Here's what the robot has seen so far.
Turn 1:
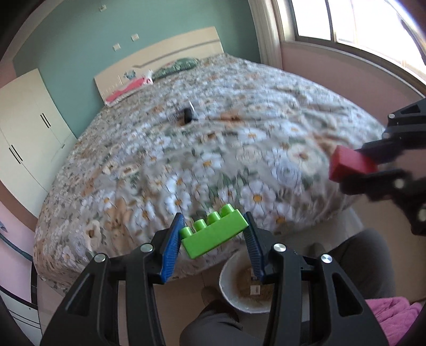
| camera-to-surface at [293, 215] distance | 0.329 m |
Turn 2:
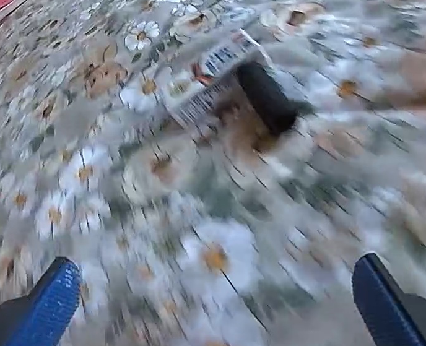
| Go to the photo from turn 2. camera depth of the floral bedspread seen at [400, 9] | 0.367 m |
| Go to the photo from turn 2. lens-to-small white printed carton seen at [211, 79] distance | 0.386 m |
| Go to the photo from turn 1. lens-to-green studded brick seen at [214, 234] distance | 0.100 m |
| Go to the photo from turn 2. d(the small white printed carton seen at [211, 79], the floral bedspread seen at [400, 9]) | 0.236 m |
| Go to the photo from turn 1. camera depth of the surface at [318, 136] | 0.402 m |
